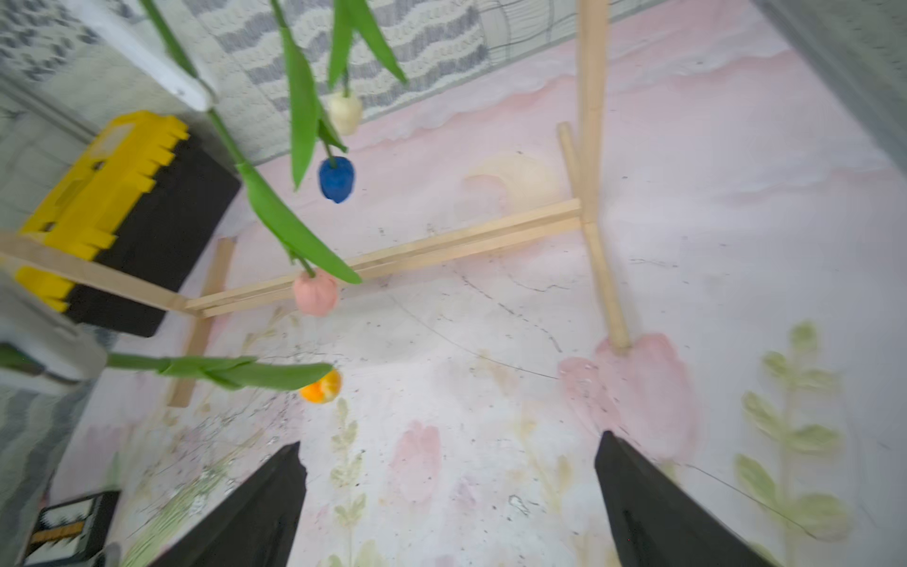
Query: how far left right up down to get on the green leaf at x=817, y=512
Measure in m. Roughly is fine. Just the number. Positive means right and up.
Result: 0.24, -0.14
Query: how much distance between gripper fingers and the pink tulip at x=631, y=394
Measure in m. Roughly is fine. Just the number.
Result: 0.24
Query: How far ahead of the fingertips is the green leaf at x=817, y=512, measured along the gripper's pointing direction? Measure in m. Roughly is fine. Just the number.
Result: 0.06
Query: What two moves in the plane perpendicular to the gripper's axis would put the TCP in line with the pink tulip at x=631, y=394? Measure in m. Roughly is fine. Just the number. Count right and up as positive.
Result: 0.16, -0.12
